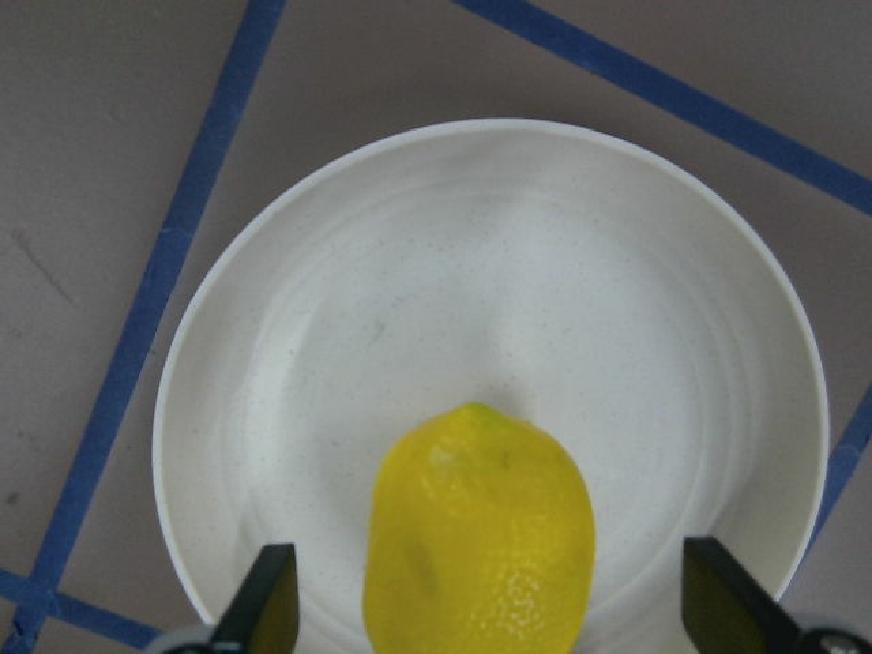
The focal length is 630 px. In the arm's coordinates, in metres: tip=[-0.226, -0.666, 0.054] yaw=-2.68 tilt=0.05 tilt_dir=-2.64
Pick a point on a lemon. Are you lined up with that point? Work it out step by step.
Lemon: pixel (480, 545)
Going straight down, the gripper lands at: (485, 555)
Gap right in the picture ≈ -0.003 m
Gap up in the picture ≈ 0.008 m
Picture right, in the arm's axes = (cos(yaw), sin(yaw)) = (cos(-2.68), sin(-2.68)) = (-0.895, -0.445)
Picture up, in the arm's axes = (-sin(yaw), cos(yaw)) = (0.445, -0.895)
Move = gap right × picture right + gap up × picture up = -0.003 × (-0.895, -0.445) + 0.008 × (0.445, -0.895) = (0.006, -0.006) m
Goal = tip + move = (-0.226, -0.666) + (0.006, -0.006) = (-0.220, -0.672) m
Length of the move = √(0.006² + (-0.006)²) = 0.008 m
Lined up (within 0.02 m)? 0.008 < 0.02, so yes
